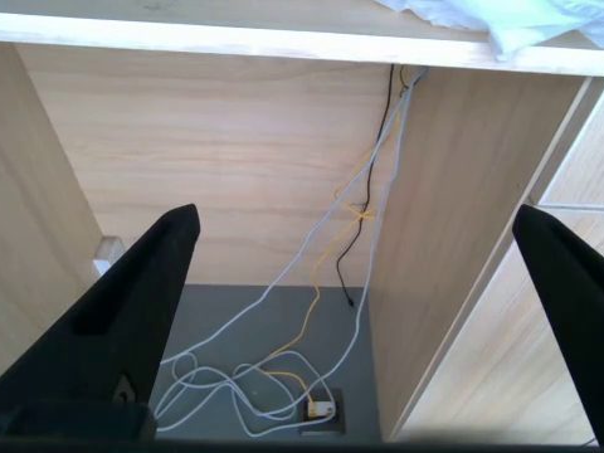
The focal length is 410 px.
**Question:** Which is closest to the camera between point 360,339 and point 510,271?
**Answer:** point 510,271

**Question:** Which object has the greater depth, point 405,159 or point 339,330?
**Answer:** point 339,330

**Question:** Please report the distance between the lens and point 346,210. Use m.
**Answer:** 1.023 m

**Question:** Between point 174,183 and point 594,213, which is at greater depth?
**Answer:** point 174,183

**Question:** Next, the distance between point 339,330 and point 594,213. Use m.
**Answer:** 0.843 m

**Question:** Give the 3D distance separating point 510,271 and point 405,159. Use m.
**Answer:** 0.415 m

